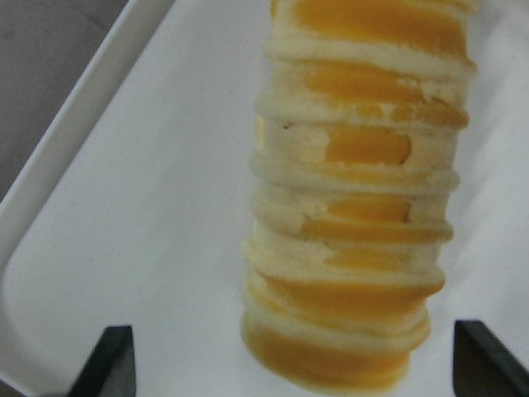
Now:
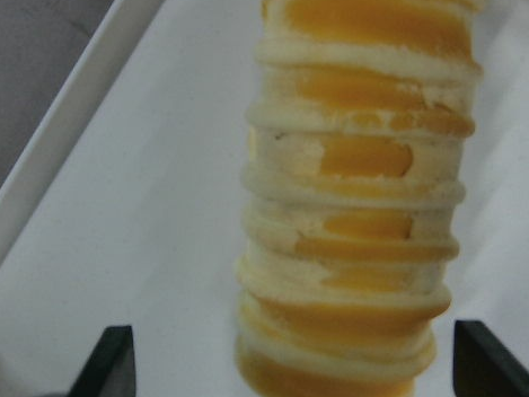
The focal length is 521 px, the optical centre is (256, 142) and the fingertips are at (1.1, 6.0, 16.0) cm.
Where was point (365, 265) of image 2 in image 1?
[366, 246]
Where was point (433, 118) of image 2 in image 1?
[431, 111]
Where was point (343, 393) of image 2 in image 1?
[344, 365]
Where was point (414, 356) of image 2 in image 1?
[410, 332]
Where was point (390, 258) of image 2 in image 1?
[389, 240]
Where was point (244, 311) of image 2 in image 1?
[251, 289]
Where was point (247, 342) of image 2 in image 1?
[254, 317]
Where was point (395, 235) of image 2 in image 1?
[394, 218]
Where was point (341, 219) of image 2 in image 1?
[344, 203]
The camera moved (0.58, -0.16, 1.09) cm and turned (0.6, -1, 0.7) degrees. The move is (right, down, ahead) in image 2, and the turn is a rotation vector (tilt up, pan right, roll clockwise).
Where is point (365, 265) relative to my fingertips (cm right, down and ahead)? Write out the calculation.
Match in image 1: (366, 246)
Lens distortion: small
Corrected for the turn = (366, 246) rotated by (-0.6, 1, -0.7) degrees = (377, 251)
Disparity in y = 251 - 265 = -14 px
Pixels from centre = 251 - 142 = 109 px
Depth = (focal length * move down - pixels from centre * move ahead) / disparity = (521 * (-0.16) - 109 * 1.09) / (-14) = (-83.36 - 118.81) / (-14) = -202.17 / (-14) = 14.4 cm
Right of the camera = (x - centre x) * depth / focal length = (365 - 256) * 14.4 / 521 = 3.0 cm
Down from the camera = (y - centre y) * depth / focal length = (265 - 142) * 14.4 / 521 = 3.4 cm
Offset = (right, down, depth) - fingertips = (3.0, 3.4, 14.4) - (1.1, 6.0, 16.0) = (1.9, -2.6, -1.6) cm
Between the fingers? no
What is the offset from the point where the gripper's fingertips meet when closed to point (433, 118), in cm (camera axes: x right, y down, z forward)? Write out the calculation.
Match in image 1: (431, 111)
Lens distortion: small
Corrected for the turn = (431, 111) rotated by (-0.6, 1, -0.7) degrees = (441, 114)
Disparity in x = 441 - 433 = 8 px, too small to triangulate
Depth by eye: about 14.1 cm
Right of the camera = (x - centre x) * depth / focal length = (433 - 256) * 14.1 / 521 = 4.8 cm
Down from the camera = (y - centre y) * depth / focal length = (118 - 142) * 14.1 / 521 = -0.6 cm
Offset = (right, down, depth) - fingertips = (4.8, -0.6, 14.1) - (1.1, 6.0, 16.0) = (3.7, -6.6, -1.9) cm
Between the fingers? no
